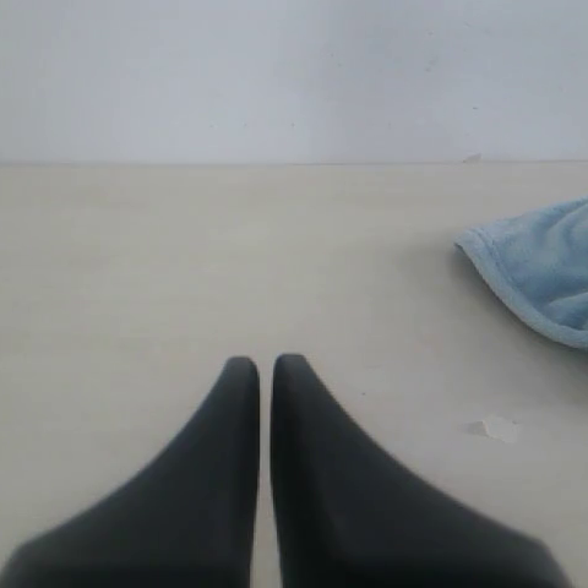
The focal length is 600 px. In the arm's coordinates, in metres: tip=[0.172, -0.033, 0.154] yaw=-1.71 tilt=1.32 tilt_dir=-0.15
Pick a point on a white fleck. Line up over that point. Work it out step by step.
White fleck: at (497, 428)
Going straight down, the gripper lands: below the picture
Error right in the picture: about 0.148 m
Error up in the picture: about 0.160 m
Picture right, in the arm's axes = (cos(yaw), sin(yaw)) = (cos(-1.71), sin(-1.71)) = (-0.139, -0.990)
Picture up, in the arm's axes = (-sin(yaw), cos(yaw)) = (0.990, -0.139)
Move = error right * picture right + error up * picture up = 0.148 * (-0.139, -0.990) + 0.160 * (0.990, -0.139) = (0.138, -0.169) m
New position = tip + move = (0.172, -0.033) + (0.138, -0.169) = (0.310, -0.202) m
Length of the move = sqrt(0.138^2 + (-0.169)^2) = 0.218 m
Already lined up (within 0.02 m)? 0.218 >= 0.02, so no
